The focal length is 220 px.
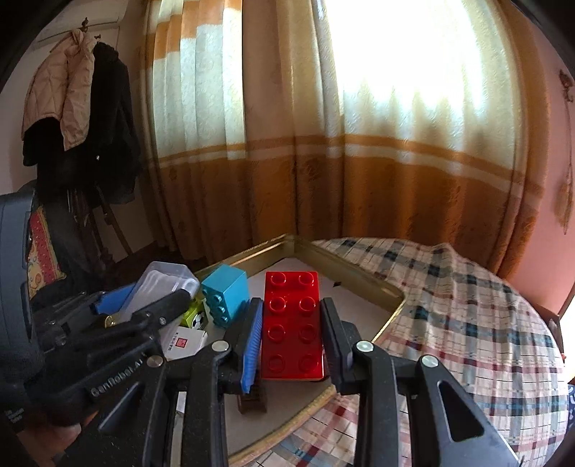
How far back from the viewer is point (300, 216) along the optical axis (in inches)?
30.63

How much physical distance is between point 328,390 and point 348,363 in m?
0.084

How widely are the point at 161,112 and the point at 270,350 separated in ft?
4.619

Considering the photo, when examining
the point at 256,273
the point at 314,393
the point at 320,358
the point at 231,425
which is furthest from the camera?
the point at 256,273

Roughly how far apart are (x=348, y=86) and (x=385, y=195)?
1.107ft

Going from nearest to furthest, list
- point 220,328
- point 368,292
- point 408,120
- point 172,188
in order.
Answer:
point 220,328 < point 368,292 < point 408,120 < point 172,188

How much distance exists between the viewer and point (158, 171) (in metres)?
1.177

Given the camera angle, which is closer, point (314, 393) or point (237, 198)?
point (314, 393)

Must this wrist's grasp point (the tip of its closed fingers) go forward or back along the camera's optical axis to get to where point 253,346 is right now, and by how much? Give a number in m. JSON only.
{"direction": "back", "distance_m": 0.045}

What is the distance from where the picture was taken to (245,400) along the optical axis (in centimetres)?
14.7

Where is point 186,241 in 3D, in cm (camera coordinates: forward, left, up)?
(132.5, 67.1, 4.3)

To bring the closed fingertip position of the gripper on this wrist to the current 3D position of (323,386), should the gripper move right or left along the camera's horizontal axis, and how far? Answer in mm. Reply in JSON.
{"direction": "right", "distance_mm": 29}

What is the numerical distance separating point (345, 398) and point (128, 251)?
1392mm

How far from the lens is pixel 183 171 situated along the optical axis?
1061 mm

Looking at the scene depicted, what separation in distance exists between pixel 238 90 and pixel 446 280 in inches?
34.07

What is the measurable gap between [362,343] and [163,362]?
7.6 centimetres

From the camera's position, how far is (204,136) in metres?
0.853

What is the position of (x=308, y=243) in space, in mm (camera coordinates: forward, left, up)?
(313, -27, 6)

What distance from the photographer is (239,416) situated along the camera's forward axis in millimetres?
144

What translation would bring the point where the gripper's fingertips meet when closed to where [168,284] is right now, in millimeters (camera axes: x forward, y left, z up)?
(26, 98, 7)

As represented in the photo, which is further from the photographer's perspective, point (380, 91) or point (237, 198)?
point (237, 198)

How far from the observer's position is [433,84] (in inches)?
14.76

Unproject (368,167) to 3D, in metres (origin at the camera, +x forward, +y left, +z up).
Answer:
(0.576, -0.225, 0.231)

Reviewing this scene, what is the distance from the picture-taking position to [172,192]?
1.183 metres

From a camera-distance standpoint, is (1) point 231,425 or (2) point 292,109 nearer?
(1) point 231,425

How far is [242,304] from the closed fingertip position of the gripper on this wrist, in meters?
0.114

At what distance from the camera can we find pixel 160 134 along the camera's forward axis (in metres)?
1.018
